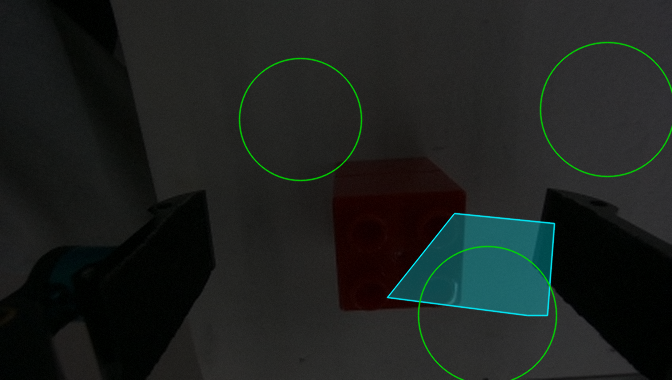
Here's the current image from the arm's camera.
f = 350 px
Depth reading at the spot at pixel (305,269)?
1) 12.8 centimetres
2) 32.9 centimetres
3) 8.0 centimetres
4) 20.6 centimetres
1
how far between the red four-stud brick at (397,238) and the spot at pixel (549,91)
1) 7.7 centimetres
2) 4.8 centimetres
1
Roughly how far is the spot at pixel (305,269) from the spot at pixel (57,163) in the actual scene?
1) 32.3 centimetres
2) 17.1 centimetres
2
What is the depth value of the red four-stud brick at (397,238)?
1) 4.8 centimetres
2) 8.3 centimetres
2
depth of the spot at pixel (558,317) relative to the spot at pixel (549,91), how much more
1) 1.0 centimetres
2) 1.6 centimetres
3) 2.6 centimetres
3
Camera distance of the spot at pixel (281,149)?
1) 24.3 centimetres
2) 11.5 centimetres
2
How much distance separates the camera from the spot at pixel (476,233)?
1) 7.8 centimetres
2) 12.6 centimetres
2
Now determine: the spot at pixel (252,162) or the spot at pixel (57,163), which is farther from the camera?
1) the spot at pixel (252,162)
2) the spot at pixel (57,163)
2
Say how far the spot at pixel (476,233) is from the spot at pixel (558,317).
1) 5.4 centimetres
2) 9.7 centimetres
1
